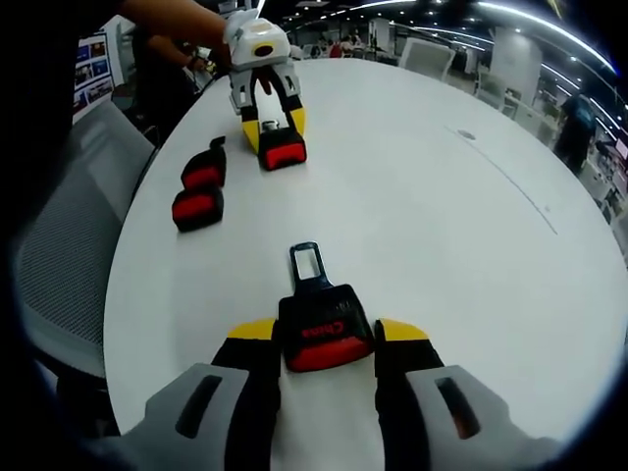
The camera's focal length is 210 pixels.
what is distance between the spot at pixel (464, 219) and the spot at pixel (403, 114)
[m] Format: JSON
Answer:
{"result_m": 0.282}
Tell me the distance between the spot at pixel (431, 158) and the spot at pixel (485, 303). [m] Format: JSON
Answer:
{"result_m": 0.199}
I'd like to know which is nearer the camera: the spot at pixel (485, 303) or the spot at pixel (459, 240). Format: JSON
Answer:
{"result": "spot at pixel (485, 303)"}
Please report the distance between the lens and the spot at pixel (464, 219). [m] Format: JSON
Answer:
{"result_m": 0.174}
